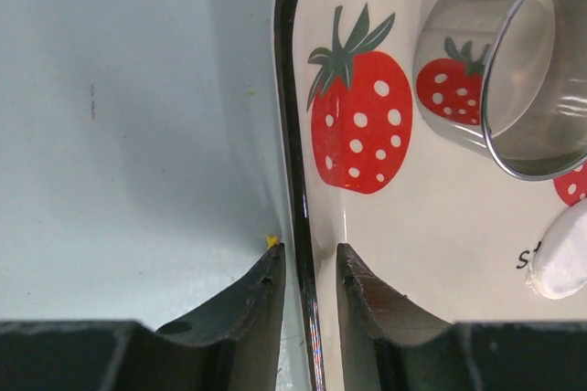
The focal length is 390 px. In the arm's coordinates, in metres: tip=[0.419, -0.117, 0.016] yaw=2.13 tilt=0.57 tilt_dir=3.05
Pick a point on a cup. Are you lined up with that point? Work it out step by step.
Cup: at (536, 52)
Where the gripper would land: (304, 250)
Offset right in the image ≈ 0.093 m
Offset up in the image ≈ 0.069 m
Image right, in the arm's axes = (cos(yaw), sin(yaw)) = (cos(2.13), sin(2.13)) = (-0.531, 0.848)
Image up, in the arm's axes = (-sin(yaw), cos(yaw)) = (-0.848, -0.531)
Move = offset right * image right + offset up * image up = 0.093 * (-0.531, 0.848) + 0.069 * (-0.848, -0.531) = (-0.108, 0.042) m
Goal = tip + move = (0.419, -0.117) + (-0.108, 0.042) = (0.311, -0.075) m
Length of the move = sqrt((-0.108)^2 + 0.042^2) = 0.116 m
Lined up (within 0.02 m)? 0.116 >= 0.02, so no
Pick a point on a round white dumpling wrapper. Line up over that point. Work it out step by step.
Round white dumpling wrapper: at (581, 239)
Where the gripper would land: (304, 250)
Offset right in the image ≈ 0.158 m
Offset up in the image ≈ -0.028 m (as if seen from straight overhead; perspective puts the point's pixel above the landing spot)
Image right, in the arm's axes = (cos(yaw), sin(yaw)) = (cos(2.13), sin(2.13)) = (-0.531, 0.848)
Image up, in the arm's axes = (-sin(yaw), cos(yaw)) = (-0.848, -0.531)
Move = offset right * image right + offset up * image up = 0.158 * (-0.531, 0.848) + (-0.028) * (-0.848, -0.531) = (-0.060, 0.149) m
Goal = tip + move = (0.419, -0.117) + (-0.060, 0.149) = (0.359, 0.032) m
Length of the move = sqrt((-0.060)^2 + 0.149^2) = 0.161 m
Lined up before the move (within 0.02 m)? 0.161 >= 0.02, so no
